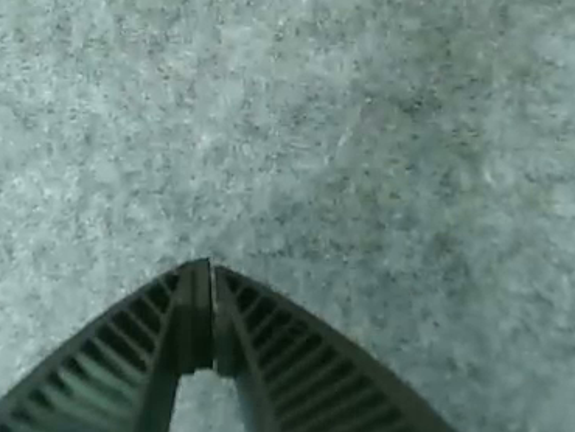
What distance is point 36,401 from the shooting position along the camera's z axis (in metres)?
0.091

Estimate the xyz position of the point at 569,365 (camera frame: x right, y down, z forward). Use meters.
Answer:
(0.060, 0.032, 0.157)

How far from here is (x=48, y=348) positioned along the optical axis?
155 millimetres

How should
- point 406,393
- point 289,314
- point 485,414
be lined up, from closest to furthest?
1. point 406,393
2. point 289,314
3. point 485,414

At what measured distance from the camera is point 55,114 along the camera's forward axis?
167mm

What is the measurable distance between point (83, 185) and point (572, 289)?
4.46 inches

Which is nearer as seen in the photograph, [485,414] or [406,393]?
[406,393]

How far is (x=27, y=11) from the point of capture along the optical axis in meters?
0.172

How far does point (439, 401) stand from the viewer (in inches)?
6.08

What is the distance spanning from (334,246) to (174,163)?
4.2cm

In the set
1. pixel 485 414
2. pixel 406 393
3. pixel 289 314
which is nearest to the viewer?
pixel 406 393

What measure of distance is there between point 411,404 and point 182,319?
4.3 centimetres

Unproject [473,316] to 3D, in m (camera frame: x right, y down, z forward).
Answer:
(0.041, 0.022, 0.158)

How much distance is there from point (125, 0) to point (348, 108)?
2.49 inches

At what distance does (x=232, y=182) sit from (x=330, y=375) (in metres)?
0.074

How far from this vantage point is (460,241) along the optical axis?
0.162 meters

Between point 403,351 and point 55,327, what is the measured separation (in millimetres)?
77

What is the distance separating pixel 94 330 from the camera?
0.107 meters

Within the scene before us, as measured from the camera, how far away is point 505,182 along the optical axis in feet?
0.540

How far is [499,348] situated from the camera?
0.157m

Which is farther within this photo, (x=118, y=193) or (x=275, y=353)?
(x=118, y=193)

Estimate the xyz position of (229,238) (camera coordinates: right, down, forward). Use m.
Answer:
(-0.013, 0.005, 0.161)

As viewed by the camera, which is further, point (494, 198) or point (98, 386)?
point (494, 198)
